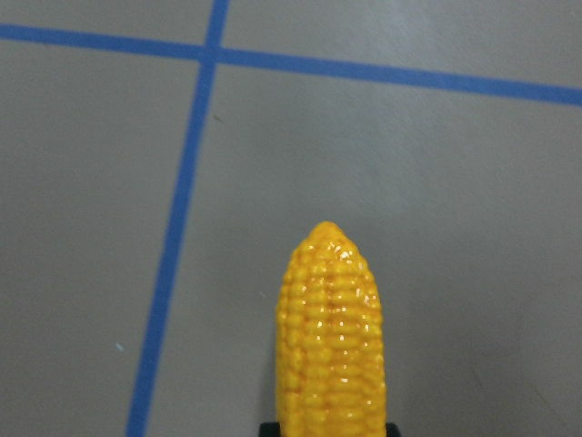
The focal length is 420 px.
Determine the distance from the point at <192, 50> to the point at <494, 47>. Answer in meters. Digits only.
0.169
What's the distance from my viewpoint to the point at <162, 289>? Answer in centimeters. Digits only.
21.3
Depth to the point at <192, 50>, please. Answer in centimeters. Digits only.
24.0
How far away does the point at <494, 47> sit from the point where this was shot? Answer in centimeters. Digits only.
23.1
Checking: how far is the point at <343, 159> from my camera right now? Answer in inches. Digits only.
8.7
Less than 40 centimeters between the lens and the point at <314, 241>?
Yes
